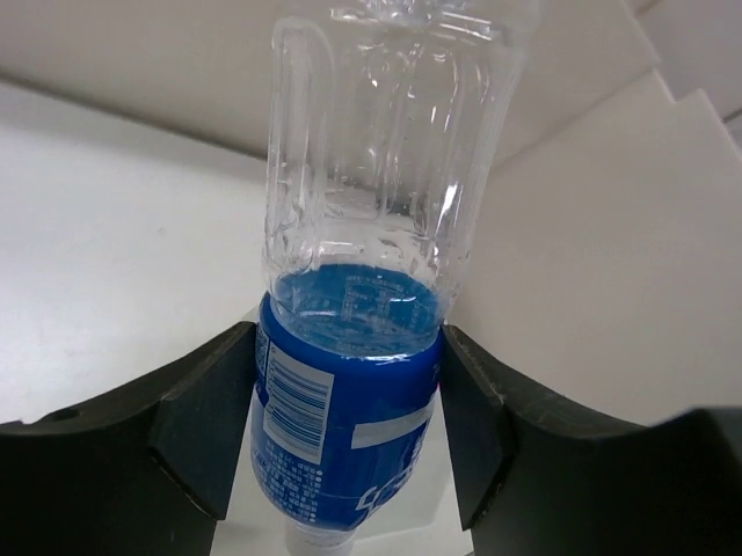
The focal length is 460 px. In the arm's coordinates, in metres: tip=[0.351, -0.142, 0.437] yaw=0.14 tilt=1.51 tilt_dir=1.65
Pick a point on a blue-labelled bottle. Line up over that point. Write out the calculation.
Blue-labelled bottle: at (328, 423)
Spot straight below the gripper: (32, 494)
Error right in the image ≈ -0.012 m, after correcting for the viewing angle (in raw pixels, the point is right of the landing spot)
Error up in the image ≈ -0.035 m, after correcting for the viewing angle (in raw pixels, the point is above the landing spot)
Image right, in the arm's axes = (cos(yaw), sin(yaw)) = (cos(0.14), sin(0.14)) = (0.990, 0.140)
Image up, in the arm's axes = (-sin(yaw), cos(yaw)) = (-0.140, 0.990)
Move = error right × image right + error up × image up = -0.012 × (0.990, 0.140) + (-0.035) × (-0.140, 0.990) = (-0.007, -0.036) m
Target = tip + move = (0.351, -0.142) + (-0.007, -0.036) = (0.344, -0.178) m
Length of the move = √((-0.007)² + (-0.036)²) = 0.037 m
Lined up before moving (within 0.02 m)? 0.037 ≥ 0.02, so no
